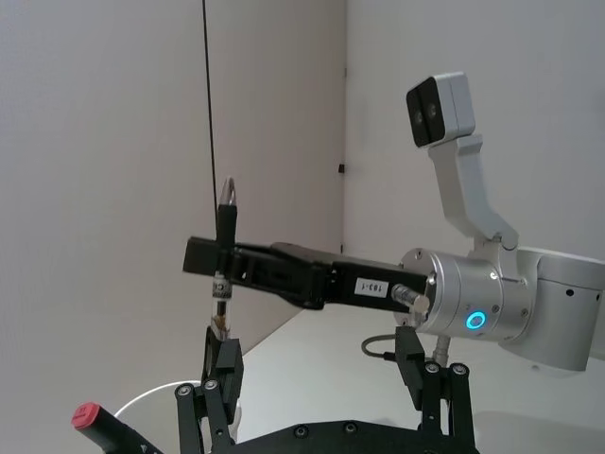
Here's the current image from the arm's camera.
**Question:** distance camera point (313, 324)
1: 65 cm
2: 30 cm
3: 95 cm
4: 44 cm
**Answer:** 1

**Question:** i need the depth for point (339, 79)
1: 152 cm
2: 74 cm
3: 36 cm
**Answer:** 2

**Question:** Has point (275, 35) got more than 100 cm of space between it and the camera?
1: Yes
2: No
**Answer:** 2

**Question:** Determine whether point (308, 202) is located at a distance greater than 30 cm from the camera.
1: Yes
2: No
**Answer:** 1

**Question:** Depth-wise, which is further back, point (575, 235) or point (363, 64)?
1: point (575, 235)
2: point (363, 64)
**Answer:** 2

**Question:** I want to know how far point (558, 277) is from the camera.
1: 40 cm
2: 26 cm
**Answer:** 2

**Question:** Taking depth into account, what's the distance between point (308, 202) and point (339, 79)?
1: 26 cm
2: 50 cm
3: 14 cm
**Answer:** 1

